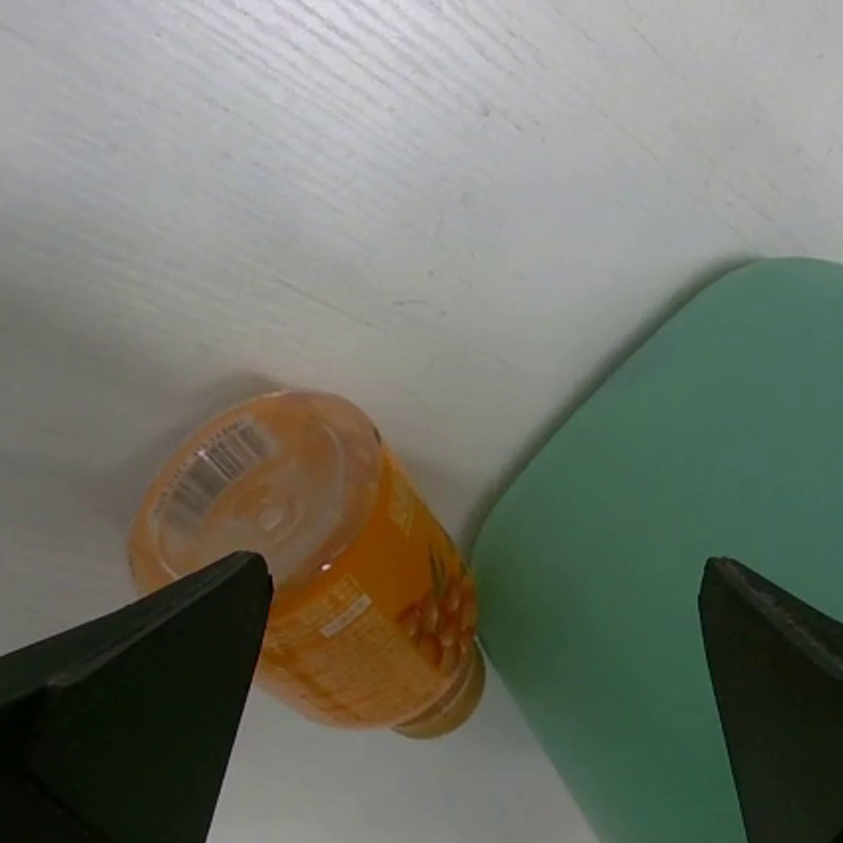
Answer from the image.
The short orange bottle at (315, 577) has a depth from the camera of 160 mm.
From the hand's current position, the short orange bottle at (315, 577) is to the left.
